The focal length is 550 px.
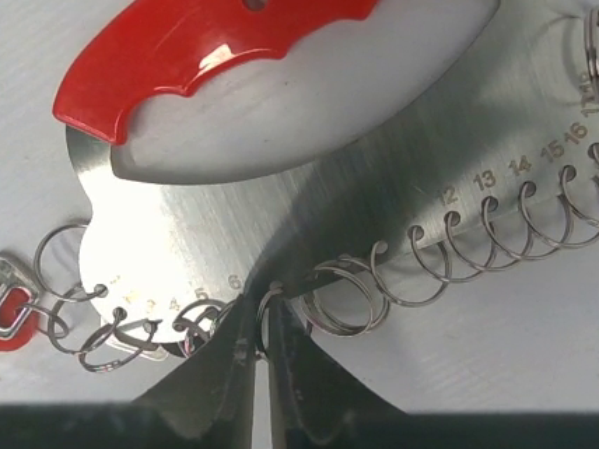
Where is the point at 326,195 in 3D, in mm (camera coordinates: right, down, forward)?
(7, -8, 145)

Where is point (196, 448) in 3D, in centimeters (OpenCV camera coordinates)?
(-0.9, 2.0, 4.7)

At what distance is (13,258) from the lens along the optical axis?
0.158 metres

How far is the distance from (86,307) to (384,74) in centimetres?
10.8

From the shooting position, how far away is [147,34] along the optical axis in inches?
5.29

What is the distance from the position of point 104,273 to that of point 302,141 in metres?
0.067

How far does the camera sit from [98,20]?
5.45 inches

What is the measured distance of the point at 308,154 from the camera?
146mm

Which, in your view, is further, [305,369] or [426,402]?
[426,402]

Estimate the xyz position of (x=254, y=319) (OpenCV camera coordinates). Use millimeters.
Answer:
(-11, 23, 133)

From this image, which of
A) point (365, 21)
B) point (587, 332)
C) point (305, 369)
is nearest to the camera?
point (305, 369)

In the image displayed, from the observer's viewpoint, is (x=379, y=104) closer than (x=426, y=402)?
Yes

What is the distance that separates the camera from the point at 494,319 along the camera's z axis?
0.157 m

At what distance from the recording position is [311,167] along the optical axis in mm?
143

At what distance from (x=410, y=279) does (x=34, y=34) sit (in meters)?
0.121

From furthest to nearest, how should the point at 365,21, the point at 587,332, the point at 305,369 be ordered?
the point at 587,332, the point at 365,21, the point at 305,369

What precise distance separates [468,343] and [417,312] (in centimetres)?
1.8

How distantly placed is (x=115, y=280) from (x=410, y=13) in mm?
105

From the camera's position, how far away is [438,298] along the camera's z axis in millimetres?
156

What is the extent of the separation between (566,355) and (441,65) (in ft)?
0.296

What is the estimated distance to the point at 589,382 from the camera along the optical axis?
16.2 cm

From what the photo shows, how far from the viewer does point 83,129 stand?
0.142 metres

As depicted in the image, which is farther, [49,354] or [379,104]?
[49,354]
